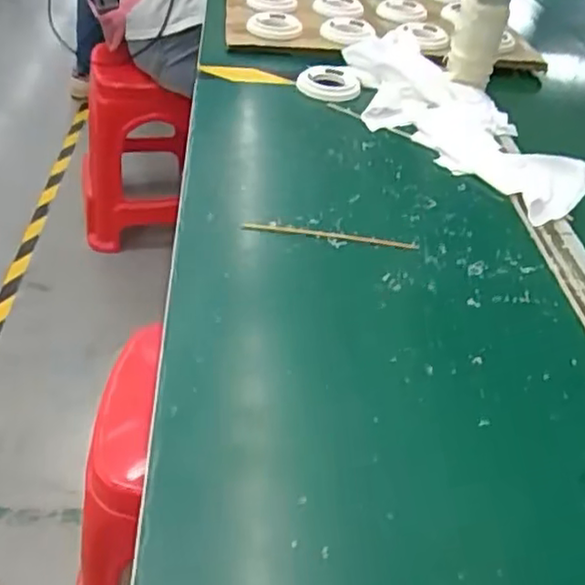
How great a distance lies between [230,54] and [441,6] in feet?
1.47

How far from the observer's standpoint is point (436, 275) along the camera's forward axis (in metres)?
0.53

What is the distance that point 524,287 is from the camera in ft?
1.73

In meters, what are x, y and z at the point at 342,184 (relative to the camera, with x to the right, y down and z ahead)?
(0.047, -0.103, 0.627)

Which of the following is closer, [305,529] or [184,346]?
[305,529]

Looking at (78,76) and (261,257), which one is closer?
(261,257)

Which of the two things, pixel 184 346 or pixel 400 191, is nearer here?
pixel 184 346

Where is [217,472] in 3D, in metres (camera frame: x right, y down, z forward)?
(-0.041, 0.099, 0.364)

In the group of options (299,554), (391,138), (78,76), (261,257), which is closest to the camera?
(299,554)

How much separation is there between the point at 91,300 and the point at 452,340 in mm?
1206

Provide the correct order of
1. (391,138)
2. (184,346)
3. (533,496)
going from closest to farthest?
(533,496) → (184,346) → (391,138)

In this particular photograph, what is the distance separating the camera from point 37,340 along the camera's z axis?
146.7 centimetres

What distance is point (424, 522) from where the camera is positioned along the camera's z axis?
354 millimetres

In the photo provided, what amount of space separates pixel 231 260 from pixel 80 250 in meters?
1.20

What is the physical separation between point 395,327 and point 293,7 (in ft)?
2.40

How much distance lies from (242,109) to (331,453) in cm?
47.4

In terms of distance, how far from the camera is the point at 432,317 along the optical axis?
487mm

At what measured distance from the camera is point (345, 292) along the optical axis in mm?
495

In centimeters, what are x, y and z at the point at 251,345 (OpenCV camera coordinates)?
(-2.8, 3.6, 44.9)

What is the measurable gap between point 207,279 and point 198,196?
103 millimetres

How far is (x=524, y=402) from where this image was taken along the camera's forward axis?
0.43 meters

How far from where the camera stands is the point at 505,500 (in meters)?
0.37

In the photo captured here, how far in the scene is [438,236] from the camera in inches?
22.37
